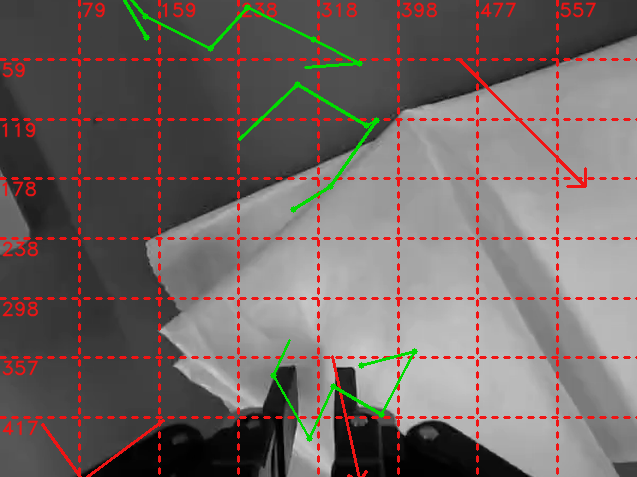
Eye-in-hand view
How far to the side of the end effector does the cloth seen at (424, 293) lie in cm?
right: 5.9
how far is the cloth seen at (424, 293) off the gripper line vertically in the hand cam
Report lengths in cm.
up: 1.2
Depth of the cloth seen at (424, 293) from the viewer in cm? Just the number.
25.0
